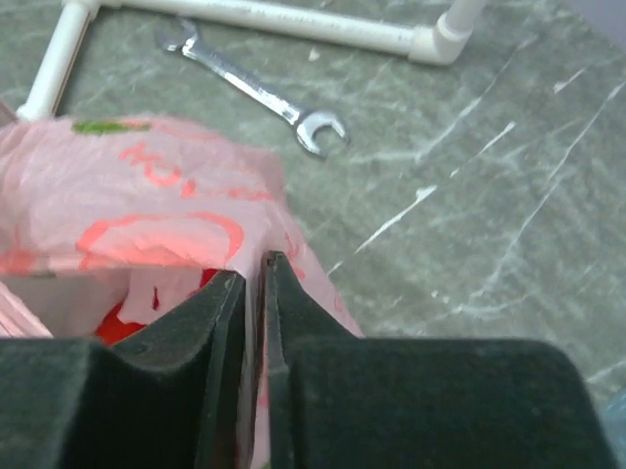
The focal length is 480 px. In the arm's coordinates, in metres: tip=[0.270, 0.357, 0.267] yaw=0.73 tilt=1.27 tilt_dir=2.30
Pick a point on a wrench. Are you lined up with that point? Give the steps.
Wrench: at (254, 88)
Going straight down, the gripper lands at: (266, 349)
Offset right in the image ≈ -0.015 m
Offset up in the image ≈ 0.243 m
Image right, in the arm's axes = (cos(yaw), sin(yaw)) = (cos(0.73), sin(0.73)) = (0.745, 0.667)
Image up, in the arm's axes = (-sin(yaw), cos(yaw)) = (-0.667, 0.745)
Move = offset right × image right + offset up × image up = -0.015 × (0.745, 0.667) + 0.243 × (-0.667, 0.745) = (-0.173, 0.171) m
Target = tip + move = (0.270, 0.357) + (-0.173, 0.171) = (0.097, 0.528) m
Length of the move = √((-0.173)² + 0.171²) = 0.243 m
Lined up (within 0.02 m)? 0.243 ≥ 0.02, so no
